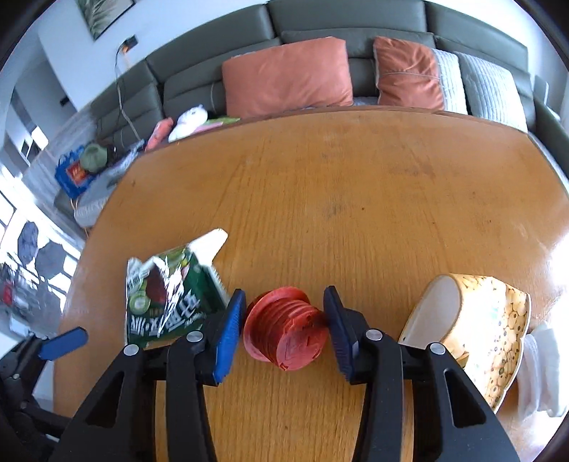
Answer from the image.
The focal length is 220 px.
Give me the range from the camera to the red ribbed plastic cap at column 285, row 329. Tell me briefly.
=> 0.091 metres.
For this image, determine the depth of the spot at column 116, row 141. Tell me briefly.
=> Roughly 1.130 metres from the viewpoint.
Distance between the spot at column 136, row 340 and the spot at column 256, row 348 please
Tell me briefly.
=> Straight line: 0.091 metres.
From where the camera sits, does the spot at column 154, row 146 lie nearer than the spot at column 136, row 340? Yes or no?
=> No
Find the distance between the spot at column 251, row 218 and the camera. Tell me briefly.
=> Approximately 0.183 metres.
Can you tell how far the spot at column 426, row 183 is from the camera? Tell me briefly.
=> That's 0.162 metres.
